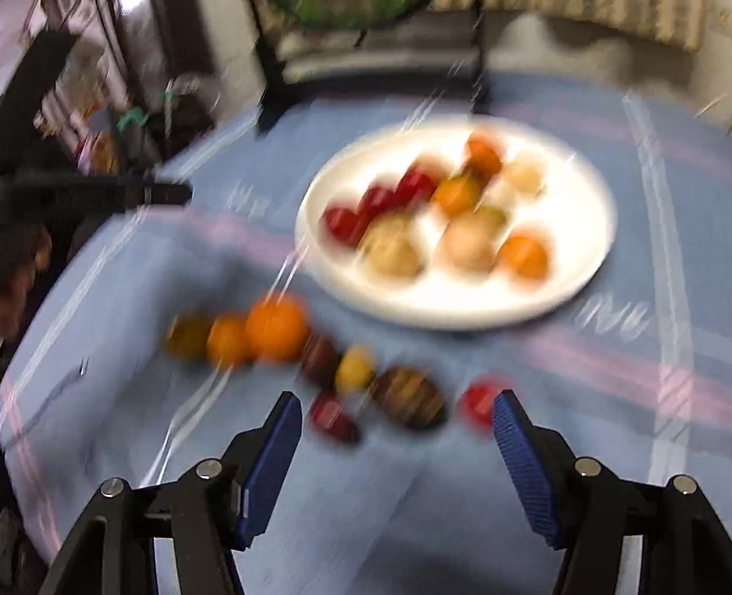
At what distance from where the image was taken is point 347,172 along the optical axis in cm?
33.6

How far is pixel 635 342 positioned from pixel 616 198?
0.522ft

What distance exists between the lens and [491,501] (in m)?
0.16

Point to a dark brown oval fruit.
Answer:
(409, 397)

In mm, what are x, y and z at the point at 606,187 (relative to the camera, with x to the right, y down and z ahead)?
(230, -110, 279)

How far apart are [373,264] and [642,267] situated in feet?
0.69

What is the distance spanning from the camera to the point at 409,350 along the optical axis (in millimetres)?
229

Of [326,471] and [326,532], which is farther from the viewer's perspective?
[326,471]

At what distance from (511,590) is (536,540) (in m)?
0.03

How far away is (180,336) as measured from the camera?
0.795 ft

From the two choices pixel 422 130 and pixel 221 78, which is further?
pixel 221 78

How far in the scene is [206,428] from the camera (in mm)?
223

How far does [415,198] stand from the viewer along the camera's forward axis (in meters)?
0.29

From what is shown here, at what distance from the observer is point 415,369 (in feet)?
0.66

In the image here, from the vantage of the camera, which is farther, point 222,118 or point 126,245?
point 222,118

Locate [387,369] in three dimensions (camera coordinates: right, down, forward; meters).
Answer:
(0.012, 0.042, 0.206)

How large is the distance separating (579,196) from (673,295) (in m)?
0.12

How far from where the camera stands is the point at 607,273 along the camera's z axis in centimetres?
22.6
